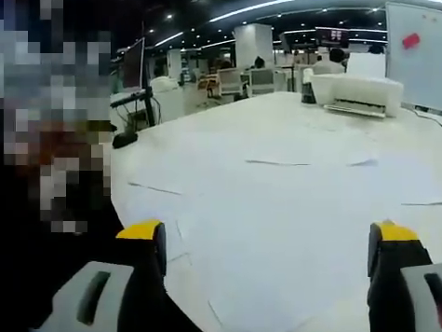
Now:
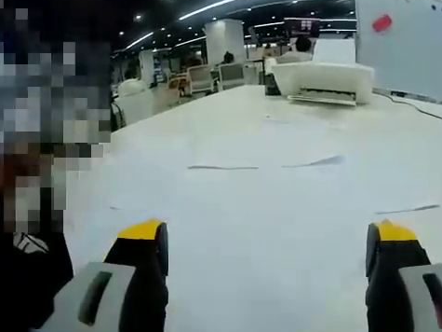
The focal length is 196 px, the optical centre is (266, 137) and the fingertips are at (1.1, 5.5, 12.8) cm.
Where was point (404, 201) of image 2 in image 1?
[423, 198]
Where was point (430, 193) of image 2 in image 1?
out of view
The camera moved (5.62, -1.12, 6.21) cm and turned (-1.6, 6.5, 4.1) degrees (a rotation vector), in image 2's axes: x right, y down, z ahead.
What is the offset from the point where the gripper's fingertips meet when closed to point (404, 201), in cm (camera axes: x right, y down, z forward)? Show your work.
In image 1: (423, 198)
Lens distortion: noticeable, but triangulation still works here
With the camera's turn undone = (423, 198) rotated by (1.6, -6.5, -4.1) degrees = (392, 178)
Shift in y = 178 - 201 = -23 px
Pixels from centre = 178 - 137 = 41 px
Depth = (focal length * move down - pixels from centre * move ahead) / shift = (196 * (-1.12) - 41 * 6.21) / (-23) = (-219.52 - 254.61) / (-23) = -474.13 / (-23) = 20.6 cm
Right of the camera ≈ 18.5 cm
Down from the camera ≈ 8.6 cm
Offset = (right, down, depth) - fingertips = (18.5, 8.6, 20.6) - (1.1, 5.5, 12.8) = (17.4, 3.1, 7.8) cm
Would the fingertips close on that exact spot? no
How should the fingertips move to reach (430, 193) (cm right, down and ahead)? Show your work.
In image 1: out of view, so can't triangulate
Estimated depth ≈ 21.7 cm
Right of the camera ≈ 25.5 cm
Down from the camera ≈ 8.7 cm
Offset = (right, down, depth) - fingertips = (25.5, 8.7, 21.7) - (1.1, 5.5, 12.8) = (24.4, 3.2, 8.9) cm
Would the fingertips close on that exact spot? no
